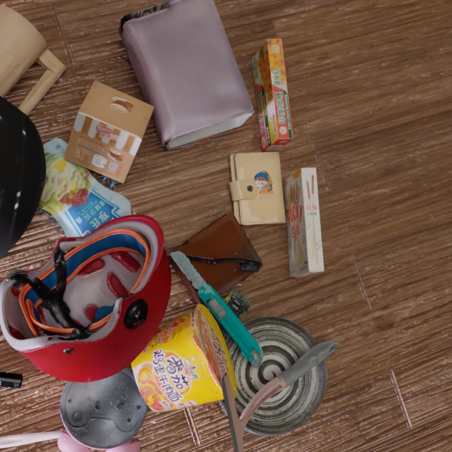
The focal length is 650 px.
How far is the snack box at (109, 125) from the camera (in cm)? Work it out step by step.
Opposite edges: (124, 93), (91, 170)
Actual span ≈ 12.0 cm
Apparent span = √((124 − 91)² + (170 − 93)²) = 84 px
Distance = focal length × actual span / apparent span = 650 × 12.0 / 84 = 92.9 cm
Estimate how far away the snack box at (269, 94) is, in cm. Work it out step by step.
Opposite edges: (267, 39), (279, 149)
Actual span ≈ 17.1 cm
Apparent span = √((279 − 267)² + (149 − 39)²) = 111 px
Distance = focal length × actual span / apparent span = 650 × 17.1 / 111 = 100.1 cm
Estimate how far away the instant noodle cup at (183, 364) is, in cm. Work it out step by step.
Opposite edges: (168, 320), (197, 405)
Actual span ≈ 12.4 cm
Apparent span = √((197 − 168)² + (405 − 320)²) = 90 px
Distance = focal length × actual span / apparent span = 650 × 12.4 / 90 = 89.6 cm
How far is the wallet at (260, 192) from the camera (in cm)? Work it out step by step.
Opposite edges: (257, 151), (257, 225)
Actual span ≈ 11.4 cm
Apparent span = 225 − 151 = 74 px
Distance = focal length × actual span / apparent span = 650 × 11.4 / 74 = 100.1 cm
